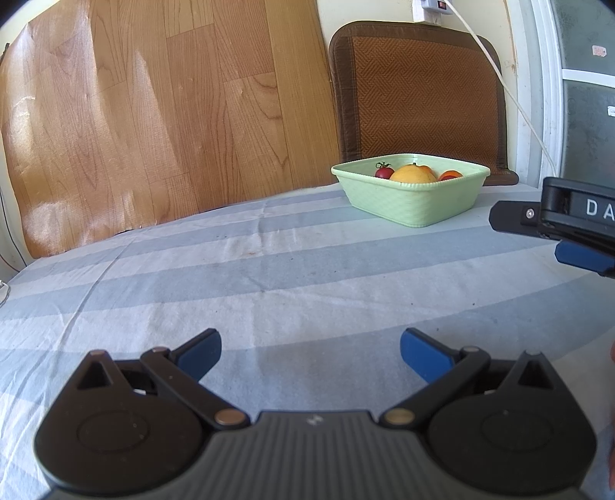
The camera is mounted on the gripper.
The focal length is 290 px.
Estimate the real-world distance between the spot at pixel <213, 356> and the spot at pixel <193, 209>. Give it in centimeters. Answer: 43 centimetres
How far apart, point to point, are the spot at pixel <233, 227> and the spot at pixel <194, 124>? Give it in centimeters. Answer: 22 centimetres
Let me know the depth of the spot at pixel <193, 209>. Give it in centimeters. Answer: 49 centimetres
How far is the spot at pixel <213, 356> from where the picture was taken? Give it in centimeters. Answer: 12 centimetres
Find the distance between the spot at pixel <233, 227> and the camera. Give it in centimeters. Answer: 37 centimetres
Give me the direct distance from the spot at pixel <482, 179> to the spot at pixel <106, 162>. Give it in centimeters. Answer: 63 centimetres
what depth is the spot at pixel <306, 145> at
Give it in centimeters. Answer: 47 centimetres
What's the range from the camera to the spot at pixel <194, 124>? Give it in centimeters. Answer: 42 centimetres
